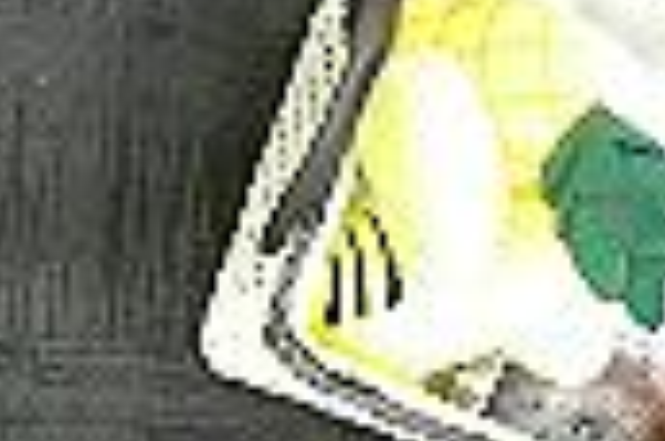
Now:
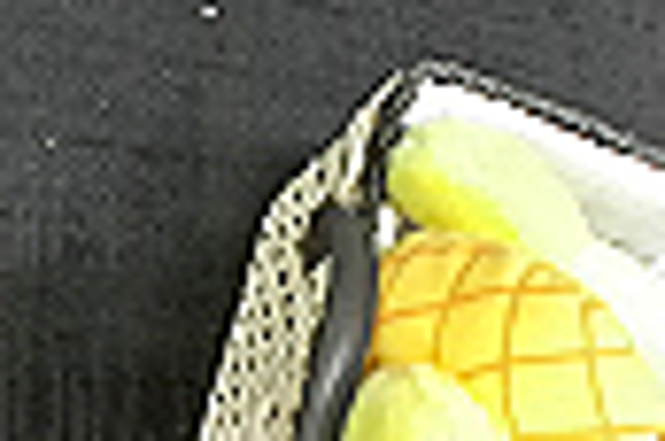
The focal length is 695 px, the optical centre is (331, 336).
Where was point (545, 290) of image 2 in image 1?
[516, 2]
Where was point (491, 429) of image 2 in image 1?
[469, 89]
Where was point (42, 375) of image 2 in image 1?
[125, 129]
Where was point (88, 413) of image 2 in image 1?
[162, 164]
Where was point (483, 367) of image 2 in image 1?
[469, 50]
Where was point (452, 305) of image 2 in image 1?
[451, 13]
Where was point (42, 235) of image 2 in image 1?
[130, 12]
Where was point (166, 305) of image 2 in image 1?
[227, 84]
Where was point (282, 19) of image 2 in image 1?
out of view
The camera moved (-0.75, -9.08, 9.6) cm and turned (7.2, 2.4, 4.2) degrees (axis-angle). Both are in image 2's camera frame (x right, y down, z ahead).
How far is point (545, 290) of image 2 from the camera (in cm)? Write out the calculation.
In image 1: (516, 2)
Lens distortion: small
Without the rotation = (516, 2) rotated by (-7.2, -2.4, -4.2) degrees = (456, 96)
Disparity in y = 96 - 290 = -194 px
Pixels from centre = 96 - 336 = -240 px
Depth = (focal length * move down - pixels from centre * move ahead) / disparity = (695 * (-9.08) - (-240) * 9.6) / (-194) = (-6310.6 - (-2304)) / (-194) = -4006.6 / (-194) = 20.7 cm
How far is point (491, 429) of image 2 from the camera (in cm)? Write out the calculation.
In image 1: (469, 89)
Lens distortion: small
Without the rotation = (469, 89) rotated by (-7.2, -2.4, -4.2) degrees = (420, 177)
Disparity in y = 177 - 429 = -252 px
Pixels from centre = 177 - 336 = -159 px
Depth = (focal length * move down - pixels from centre * move ahead) / disparity = (695 * (-9.08) - (-159) * 9.6) / (-252) = (-6310.6 - (-1526.4)) / (-252) = -4784.2 / (-252) = 19.0 cm
